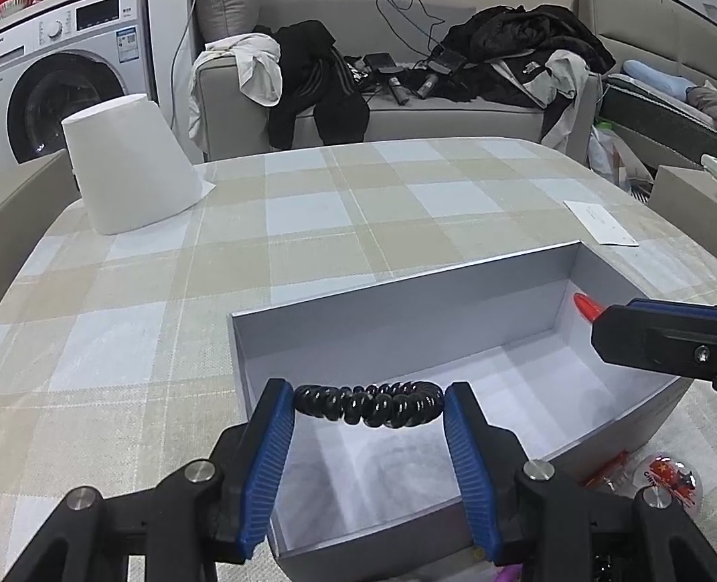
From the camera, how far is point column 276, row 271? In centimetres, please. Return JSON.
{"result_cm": 29.0}
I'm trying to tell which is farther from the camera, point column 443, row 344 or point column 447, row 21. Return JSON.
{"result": "point column 447, row 21"}
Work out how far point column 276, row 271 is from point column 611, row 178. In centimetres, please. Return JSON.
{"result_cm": 162.4}
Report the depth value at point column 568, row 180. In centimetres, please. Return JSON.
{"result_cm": 44.1}
